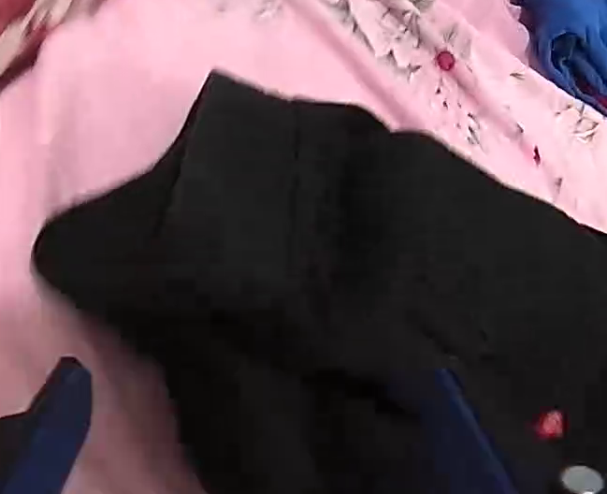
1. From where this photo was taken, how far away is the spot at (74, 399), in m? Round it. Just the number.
0.10
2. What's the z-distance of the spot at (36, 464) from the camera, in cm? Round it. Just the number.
8
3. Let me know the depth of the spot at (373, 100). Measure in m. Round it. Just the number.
0.32
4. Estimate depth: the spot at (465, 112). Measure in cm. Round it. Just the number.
36
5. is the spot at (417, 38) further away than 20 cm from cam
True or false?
True.
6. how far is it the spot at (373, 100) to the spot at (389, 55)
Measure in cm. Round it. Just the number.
5
